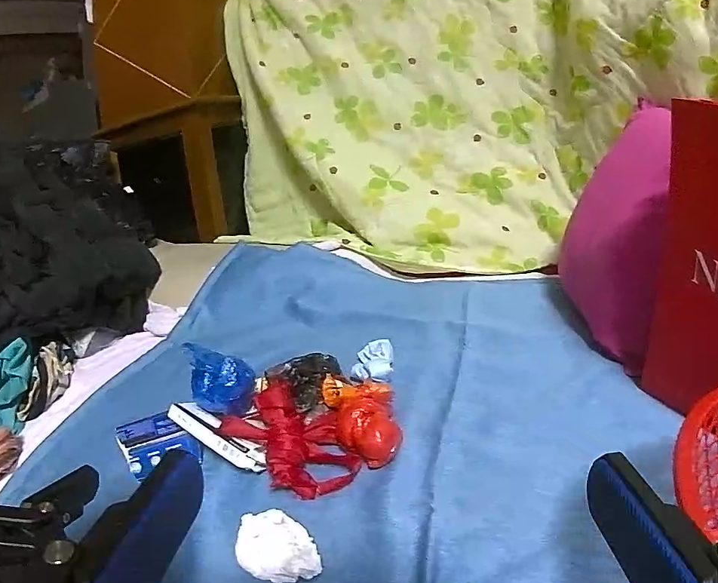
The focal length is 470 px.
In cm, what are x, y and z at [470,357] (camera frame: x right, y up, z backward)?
(14.4, -8.5, -58.5)

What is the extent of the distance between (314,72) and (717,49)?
37.44 inches

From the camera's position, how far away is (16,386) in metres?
0.59

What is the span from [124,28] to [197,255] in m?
0.73

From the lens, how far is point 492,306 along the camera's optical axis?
74.0 cm

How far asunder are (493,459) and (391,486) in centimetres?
10.1

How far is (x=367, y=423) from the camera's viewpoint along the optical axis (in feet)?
1.36

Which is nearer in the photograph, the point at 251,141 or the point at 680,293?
the point at 680,293

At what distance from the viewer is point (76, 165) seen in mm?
1034

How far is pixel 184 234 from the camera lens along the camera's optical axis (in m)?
1.23

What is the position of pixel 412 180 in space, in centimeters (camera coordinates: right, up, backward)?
(12.6, 26.5, -108.3)

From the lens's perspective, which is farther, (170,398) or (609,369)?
(170,398)

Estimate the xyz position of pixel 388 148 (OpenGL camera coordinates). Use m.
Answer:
(0.068, 0.354, -1.109)

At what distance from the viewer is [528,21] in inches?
36.73

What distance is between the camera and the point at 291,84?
1.14 metres

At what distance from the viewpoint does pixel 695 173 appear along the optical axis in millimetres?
324

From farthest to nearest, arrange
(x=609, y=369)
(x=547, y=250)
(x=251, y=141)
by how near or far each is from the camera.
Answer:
1. (x=251, y=141)
2. (x=547, y=250)
3. (x=609, y=369)

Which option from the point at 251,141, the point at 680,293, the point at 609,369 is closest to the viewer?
the point at 680,293

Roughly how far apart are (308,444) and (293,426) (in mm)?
25

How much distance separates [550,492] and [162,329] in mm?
734

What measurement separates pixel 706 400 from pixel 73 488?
14.10 inches

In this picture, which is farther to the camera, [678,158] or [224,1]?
[224,1]

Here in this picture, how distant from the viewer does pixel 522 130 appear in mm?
1019
